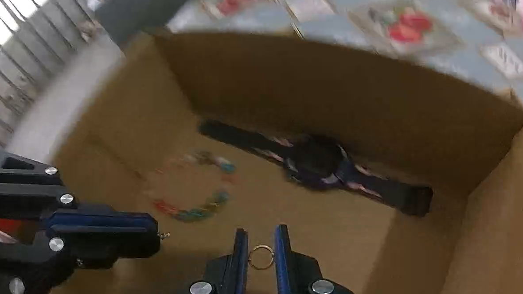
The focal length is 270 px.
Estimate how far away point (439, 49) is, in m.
0.261
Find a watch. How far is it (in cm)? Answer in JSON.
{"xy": [317, 162], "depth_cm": 22.0}
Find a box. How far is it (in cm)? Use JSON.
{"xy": [467, 262], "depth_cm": 13.4}
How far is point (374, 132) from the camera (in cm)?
18.6
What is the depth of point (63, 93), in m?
1.507
